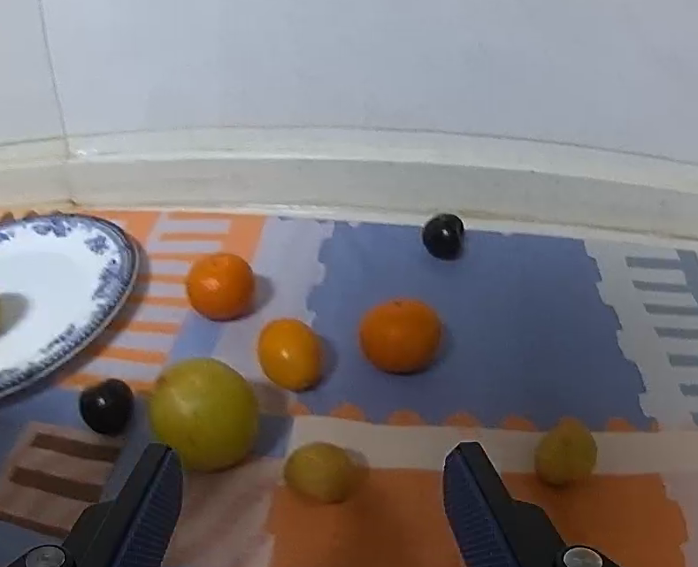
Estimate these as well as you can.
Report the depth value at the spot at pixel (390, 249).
approx. 37.2 cm
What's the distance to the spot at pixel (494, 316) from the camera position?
approx. 31.7 cm
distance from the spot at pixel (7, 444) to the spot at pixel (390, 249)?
approx. 26.8 cm
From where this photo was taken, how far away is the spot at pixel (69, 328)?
approx. 29.0 cm
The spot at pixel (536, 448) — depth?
approx. 23.7 cm
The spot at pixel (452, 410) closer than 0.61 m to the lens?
yes
